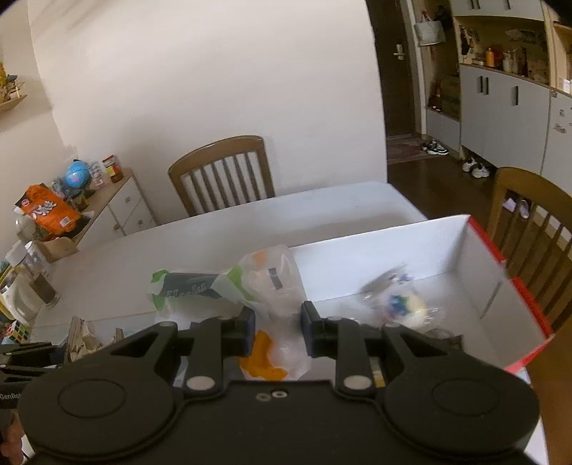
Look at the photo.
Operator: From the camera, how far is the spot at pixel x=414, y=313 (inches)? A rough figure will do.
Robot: Its depth is about 11 inches.
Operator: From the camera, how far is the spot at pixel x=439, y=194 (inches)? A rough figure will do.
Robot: Its depth is about 72 inches.
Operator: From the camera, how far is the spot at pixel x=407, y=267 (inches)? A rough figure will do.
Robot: Its depth is about 14 inches.
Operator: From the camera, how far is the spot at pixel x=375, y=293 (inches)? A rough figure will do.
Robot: Its depth is about 15 inches.
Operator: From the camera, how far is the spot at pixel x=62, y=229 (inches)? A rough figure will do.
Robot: Its depth is about 28 inches.
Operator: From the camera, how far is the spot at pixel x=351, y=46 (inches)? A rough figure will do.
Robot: Its depth is about 36 inches.
